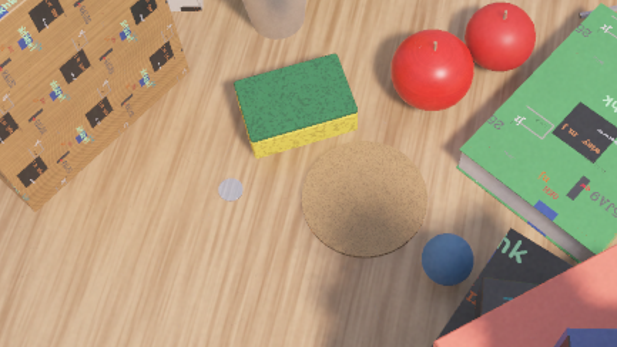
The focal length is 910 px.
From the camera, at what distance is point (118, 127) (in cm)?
77.4

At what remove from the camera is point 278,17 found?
2.555 ft

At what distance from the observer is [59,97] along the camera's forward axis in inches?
26.82

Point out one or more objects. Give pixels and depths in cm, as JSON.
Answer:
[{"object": "book", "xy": [593, 132], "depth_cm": 72.3}, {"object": "sponge", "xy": [297, 105], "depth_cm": 74.5}]

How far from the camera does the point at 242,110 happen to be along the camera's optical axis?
0.746 metres

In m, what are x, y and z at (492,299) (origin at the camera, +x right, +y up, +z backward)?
(0.119, -0.081, -0.591)

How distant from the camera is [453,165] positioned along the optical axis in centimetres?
75.5

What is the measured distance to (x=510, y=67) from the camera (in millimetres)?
764

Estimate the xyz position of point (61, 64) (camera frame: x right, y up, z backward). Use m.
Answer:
(-0.180, 0.079, -0.659)

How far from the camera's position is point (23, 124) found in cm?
66.8

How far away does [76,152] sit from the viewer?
2.452ft
